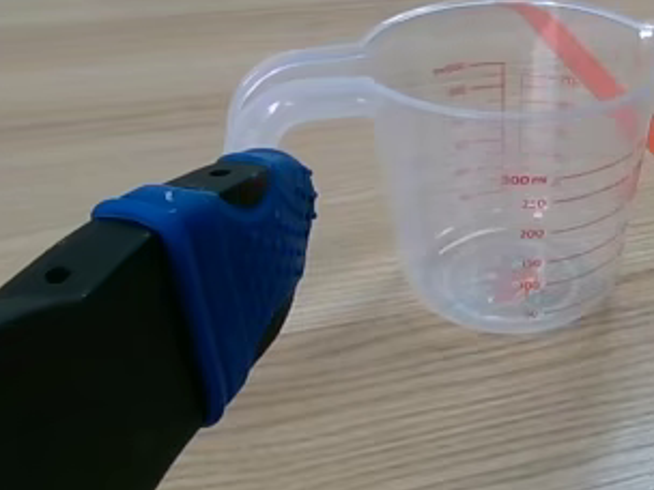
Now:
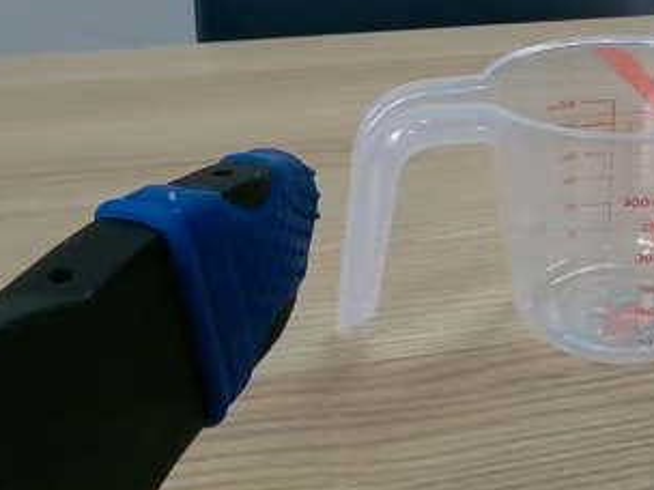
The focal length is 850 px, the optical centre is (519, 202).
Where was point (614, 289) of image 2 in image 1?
[498, 262]
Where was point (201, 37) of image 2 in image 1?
out of view
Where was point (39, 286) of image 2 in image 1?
on the gripper
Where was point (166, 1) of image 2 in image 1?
out of view
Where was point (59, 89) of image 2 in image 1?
out of view
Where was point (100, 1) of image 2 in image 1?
out of view
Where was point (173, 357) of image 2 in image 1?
on the gripper
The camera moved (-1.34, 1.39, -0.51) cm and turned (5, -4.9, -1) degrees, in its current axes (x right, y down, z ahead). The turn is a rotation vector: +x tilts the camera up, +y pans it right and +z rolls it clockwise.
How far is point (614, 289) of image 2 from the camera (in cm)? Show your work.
Match in image 1: (498, 262)
Lens distortion: small
With the camera's turn undone = (498, 262) rotated by (-5, 4.9, 1) degrees = (569, 338)
Parallax in y = 338 − 289 = 49 px
Pixels from centre = 338 − 202 = 136 px
Depth = (focal length × move down − pixels from centre × move ahead) ÷ parallax = (850 × 1.39 − 136 × (-0.51)) ÷ 49 = (1181.5 − (-69.36)) ÷ 49 = 1250.86 ÷ 49 = 25.5 cm
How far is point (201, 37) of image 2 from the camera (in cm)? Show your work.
Match in image 1: out of view, so can't triangulate
Depth ≈ 71.1 cm
